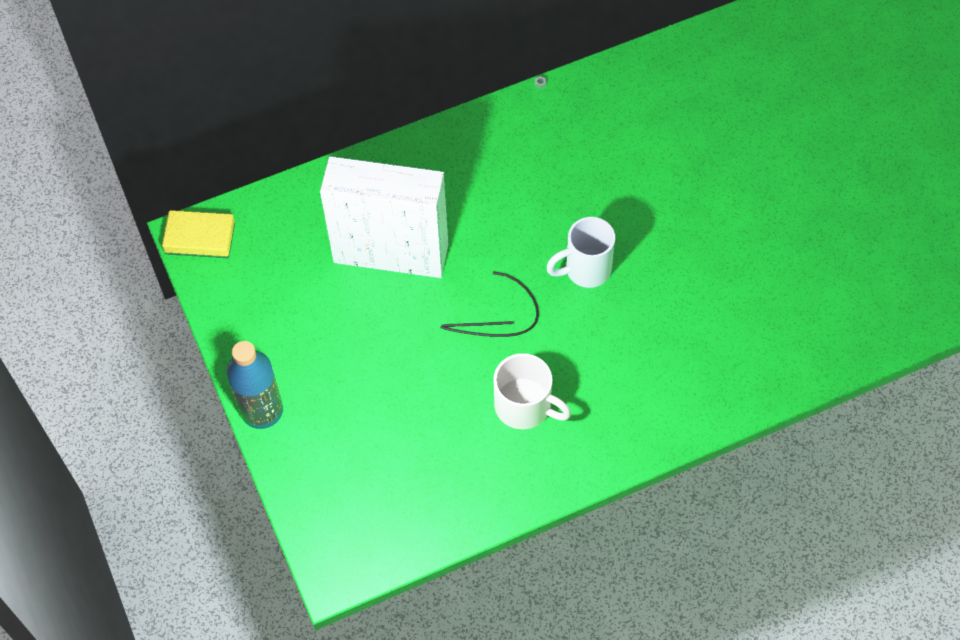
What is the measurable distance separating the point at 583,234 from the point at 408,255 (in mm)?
260

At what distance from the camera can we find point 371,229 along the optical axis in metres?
2.364

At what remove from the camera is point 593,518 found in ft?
10.306

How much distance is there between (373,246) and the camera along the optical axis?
2407 mm

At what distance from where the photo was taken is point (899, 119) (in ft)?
8.452

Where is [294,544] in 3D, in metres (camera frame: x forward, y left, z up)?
(2.263, 0.254, -0.308)

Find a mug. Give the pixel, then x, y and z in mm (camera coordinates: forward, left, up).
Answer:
(587, 253), at (2467, -161, 99)

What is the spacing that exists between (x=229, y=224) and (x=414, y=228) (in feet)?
1.028

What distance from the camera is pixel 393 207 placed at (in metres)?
2.300

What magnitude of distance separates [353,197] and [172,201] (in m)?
0.907

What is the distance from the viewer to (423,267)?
2437mm

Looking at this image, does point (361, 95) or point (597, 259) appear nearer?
point (597, 259)

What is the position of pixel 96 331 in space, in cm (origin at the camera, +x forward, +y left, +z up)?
(334.8, 77.8, -2.3)

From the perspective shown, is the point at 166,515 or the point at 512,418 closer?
the point at 512,418

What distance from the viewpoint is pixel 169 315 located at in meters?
3.363

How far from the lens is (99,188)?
138.18 inches

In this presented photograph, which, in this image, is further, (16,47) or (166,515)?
(16,47)

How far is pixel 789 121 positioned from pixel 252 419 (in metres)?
0.957
